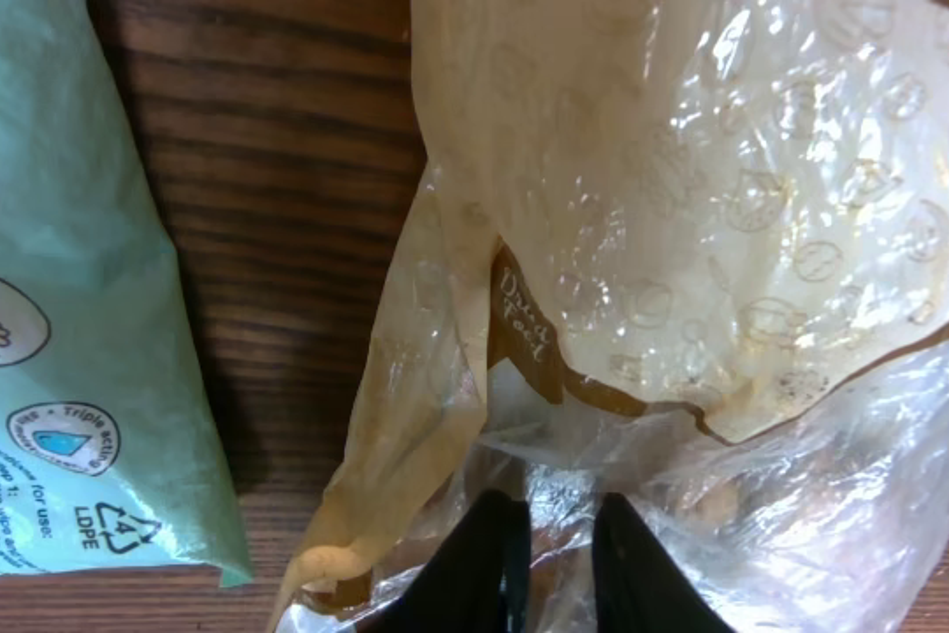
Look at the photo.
> Which of the tan PanTree pouch at (x=751, y=187) or the teal packet at (x=115, y=498) would come nearer the other if slid rightward in the camera's view?
[A] the tan PanTree pouch [B] the teal packet
[B] the teal packet
> Going sideways from the left border of the picture to the tan PanTree pouch at (x=751, y=187), would the path cross the teal packet at (x=115, y=498)'s horizontal position?
[A] yes [B] no
[A] yes
